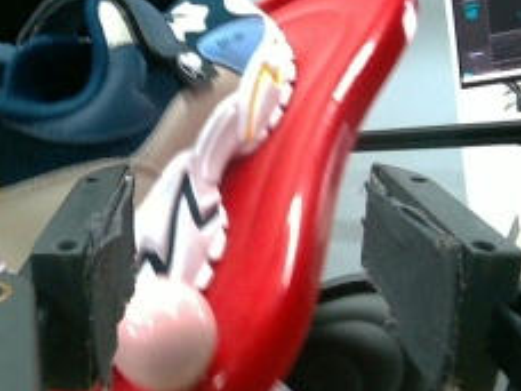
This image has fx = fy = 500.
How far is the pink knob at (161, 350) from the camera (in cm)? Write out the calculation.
Real size ≈ 3.0 cm
Edge pixels: (145, 389), (189, 286)
Size in pixels = √((189 − 145)² + (389 − 286)²) = 112 px
Depth = focal length × real size ÷ size in pixels = 500 × 3.0 ÷ 112 = 13.4 cm
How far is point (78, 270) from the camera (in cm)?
7.0
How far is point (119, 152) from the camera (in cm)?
18.9
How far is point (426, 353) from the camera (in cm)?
8.2
